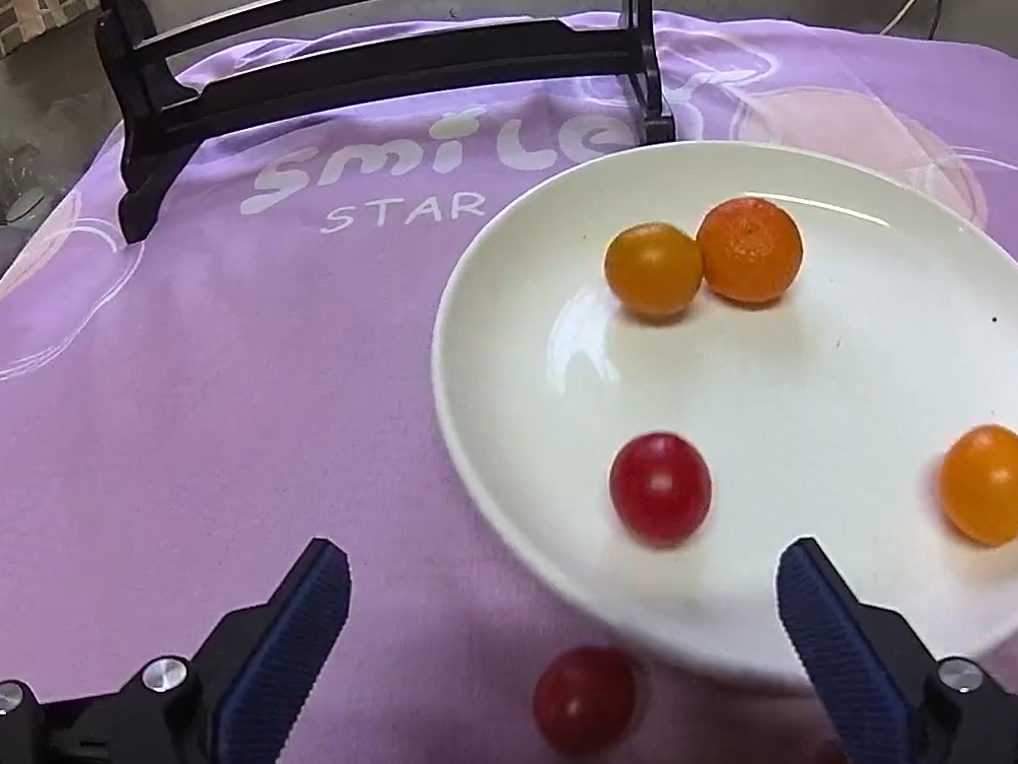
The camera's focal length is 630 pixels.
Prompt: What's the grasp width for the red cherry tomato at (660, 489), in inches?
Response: 1.2 inches

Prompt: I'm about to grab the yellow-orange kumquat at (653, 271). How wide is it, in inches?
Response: 1.5 inches

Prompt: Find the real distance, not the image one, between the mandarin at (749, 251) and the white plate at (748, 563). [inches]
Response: 4.7 inches

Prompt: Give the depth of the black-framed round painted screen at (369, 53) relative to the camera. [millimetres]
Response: 344 millimetres

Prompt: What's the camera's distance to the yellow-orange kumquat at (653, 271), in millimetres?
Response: 229 millimetres

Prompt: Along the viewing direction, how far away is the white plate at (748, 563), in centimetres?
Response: 18.0 centimetres

